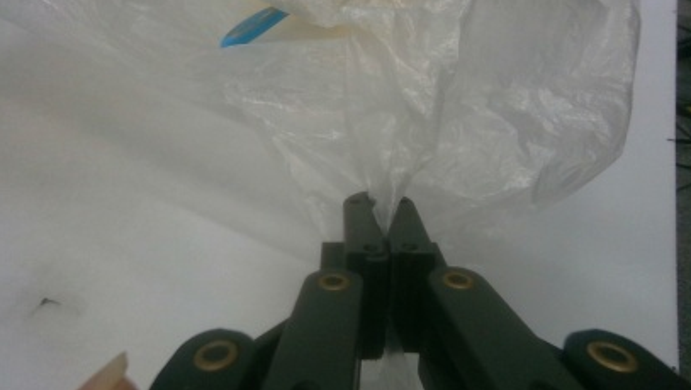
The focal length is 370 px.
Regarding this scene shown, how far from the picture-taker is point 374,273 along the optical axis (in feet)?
0.267

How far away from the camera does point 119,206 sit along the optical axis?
19.6 cm

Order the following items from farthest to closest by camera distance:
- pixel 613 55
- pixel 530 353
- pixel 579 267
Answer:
1. pixel 579 267
2. pixel 613 55
3. pixel 530 353

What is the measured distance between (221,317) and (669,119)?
0.268 m

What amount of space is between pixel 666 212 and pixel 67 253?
302 mm

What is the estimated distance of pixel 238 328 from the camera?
162 mm

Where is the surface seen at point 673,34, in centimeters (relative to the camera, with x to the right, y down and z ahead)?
(22.2, -10.9, 25.2)

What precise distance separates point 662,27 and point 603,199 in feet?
0.526

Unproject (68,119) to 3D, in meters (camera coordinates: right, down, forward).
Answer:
(-0.176, -0.048, 0.231)

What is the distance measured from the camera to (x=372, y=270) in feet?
0.267

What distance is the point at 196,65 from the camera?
0.241m

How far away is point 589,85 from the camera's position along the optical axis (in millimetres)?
130

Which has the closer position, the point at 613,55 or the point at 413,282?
the point at 413,282

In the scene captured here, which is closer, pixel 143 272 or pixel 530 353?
pixel 530 353

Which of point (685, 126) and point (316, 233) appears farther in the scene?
point (685, 126)

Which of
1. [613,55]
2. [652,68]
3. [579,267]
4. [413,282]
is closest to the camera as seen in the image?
[413,282]

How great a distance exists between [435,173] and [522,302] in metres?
0.076

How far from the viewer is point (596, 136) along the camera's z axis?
0.124m

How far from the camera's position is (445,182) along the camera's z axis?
137mm

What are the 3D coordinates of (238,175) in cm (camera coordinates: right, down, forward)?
(-5.9, -1.1, 20.4)

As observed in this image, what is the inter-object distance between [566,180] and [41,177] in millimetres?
264

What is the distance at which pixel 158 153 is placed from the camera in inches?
8.41
